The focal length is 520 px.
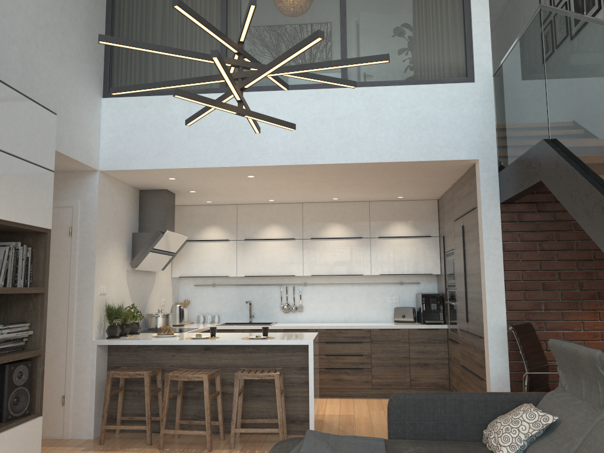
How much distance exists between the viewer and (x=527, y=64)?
3911mm

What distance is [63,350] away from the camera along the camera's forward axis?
4690mm

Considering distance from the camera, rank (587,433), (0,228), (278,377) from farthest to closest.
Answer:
(278,377), (0,228), (587,433)

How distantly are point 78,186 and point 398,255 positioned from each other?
12.4 feet

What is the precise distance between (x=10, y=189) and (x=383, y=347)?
4.46m

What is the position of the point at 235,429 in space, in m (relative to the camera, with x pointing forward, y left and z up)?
(4.28, 0.55, -1.66)

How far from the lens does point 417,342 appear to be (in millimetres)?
6193

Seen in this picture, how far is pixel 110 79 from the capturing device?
501 centimetres

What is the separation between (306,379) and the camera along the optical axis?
4698 mm

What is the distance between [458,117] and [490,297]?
62.7 inches

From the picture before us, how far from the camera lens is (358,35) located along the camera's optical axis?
191 inches

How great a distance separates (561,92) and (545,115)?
0.28 m

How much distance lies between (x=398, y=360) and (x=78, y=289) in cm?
362

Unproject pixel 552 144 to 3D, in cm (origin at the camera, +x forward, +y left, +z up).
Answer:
(341, -163, 54)

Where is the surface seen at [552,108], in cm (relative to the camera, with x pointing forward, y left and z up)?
(344, -165, 78)

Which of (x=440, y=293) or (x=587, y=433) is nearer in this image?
(x=587, y=433)

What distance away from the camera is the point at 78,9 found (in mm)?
4542

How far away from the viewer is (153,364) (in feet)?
15.8

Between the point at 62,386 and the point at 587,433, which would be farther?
the point at 62,386

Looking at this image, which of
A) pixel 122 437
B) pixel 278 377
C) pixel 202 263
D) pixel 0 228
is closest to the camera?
pixel 0 228

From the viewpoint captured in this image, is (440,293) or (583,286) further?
(440,293)

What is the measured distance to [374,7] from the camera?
4.87 m

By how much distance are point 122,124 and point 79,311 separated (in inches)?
69.4
